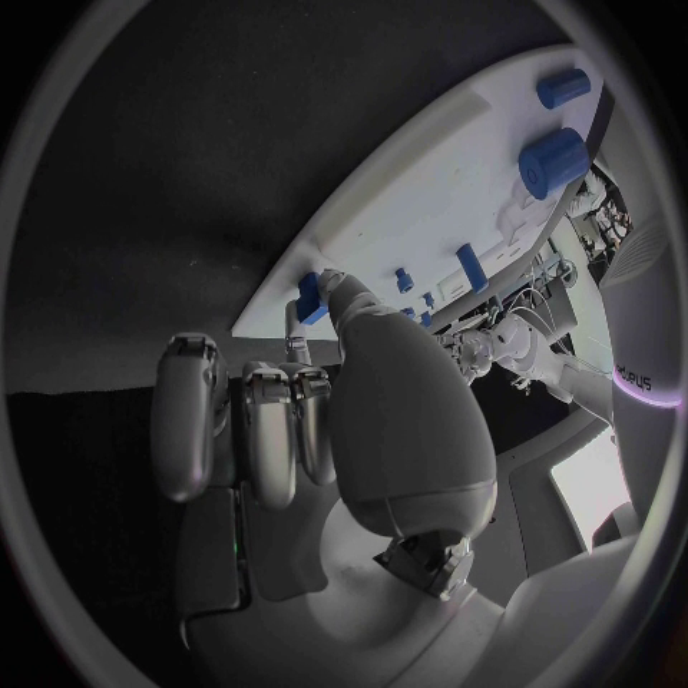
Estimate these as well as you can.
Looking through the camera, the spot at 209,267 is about 99 millimetres away.
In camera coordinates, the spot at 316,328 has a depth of 224 millimetres.
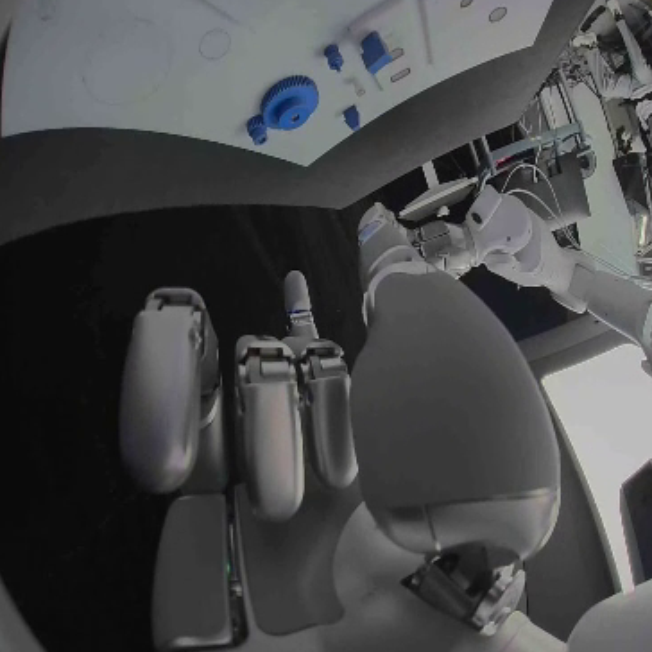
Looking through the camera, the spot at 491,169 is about 1016 millimetres away.
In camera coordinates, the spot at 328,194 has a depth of 586 millimetres.
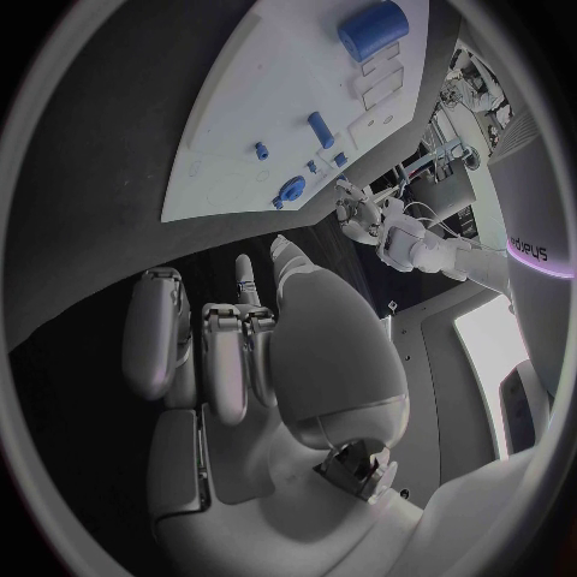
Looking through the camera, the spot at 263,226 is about 460 millimetres away.
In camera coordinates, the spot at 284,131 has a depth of 155 millimetres.
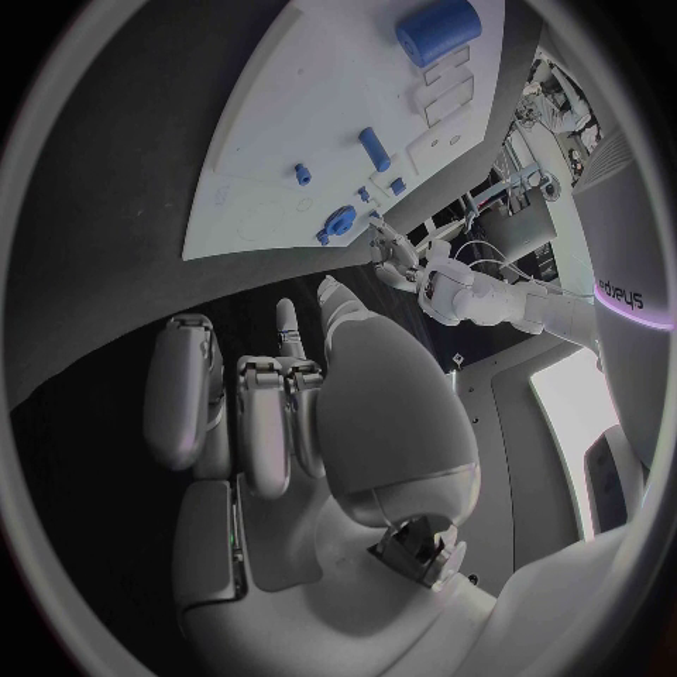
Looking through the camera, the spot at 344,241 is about 440 millimetres away.
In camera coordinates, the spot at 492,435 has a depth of 1191 millimetres.
